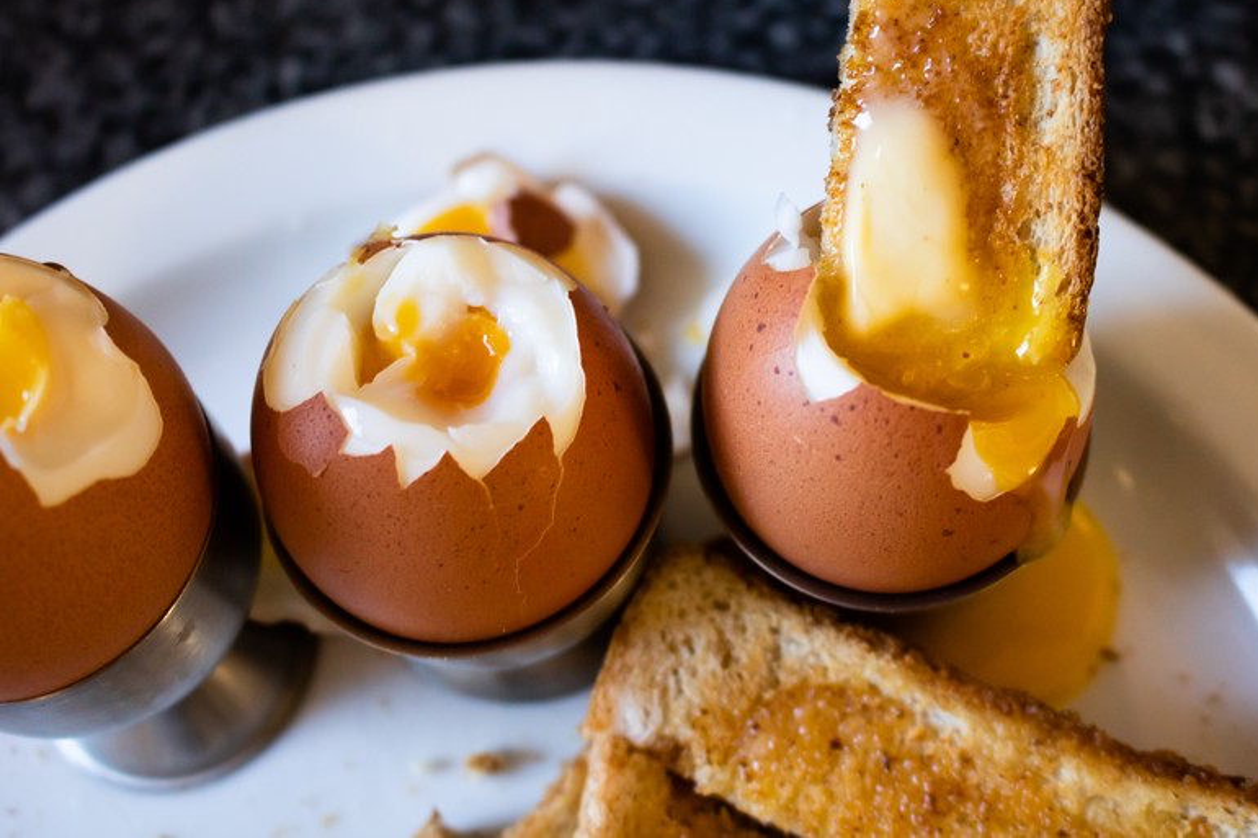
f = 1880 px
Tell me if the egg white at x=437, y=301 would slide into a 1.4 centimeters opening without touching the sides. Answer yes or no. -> No
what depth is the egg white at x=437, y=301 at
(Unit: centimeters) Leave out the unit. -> 20.6
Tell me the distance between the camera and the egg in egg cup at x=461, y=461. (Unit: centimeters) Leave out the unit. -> 19.9
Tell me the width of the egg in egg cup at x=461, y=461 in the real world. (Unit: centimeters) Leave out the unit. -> 4.5
